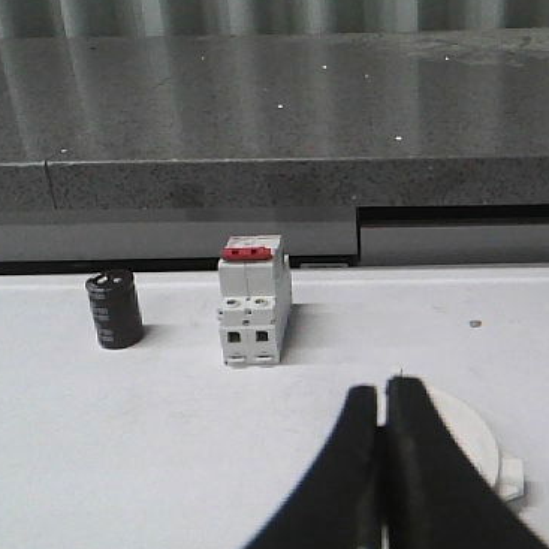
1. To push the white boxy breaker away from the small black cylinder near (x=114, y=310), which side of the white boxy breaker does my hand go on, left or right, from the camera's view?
left
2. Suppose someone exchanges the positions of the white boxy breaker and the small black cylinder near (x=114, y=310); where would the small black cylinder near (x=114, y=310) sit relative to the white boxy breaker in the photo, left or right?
right
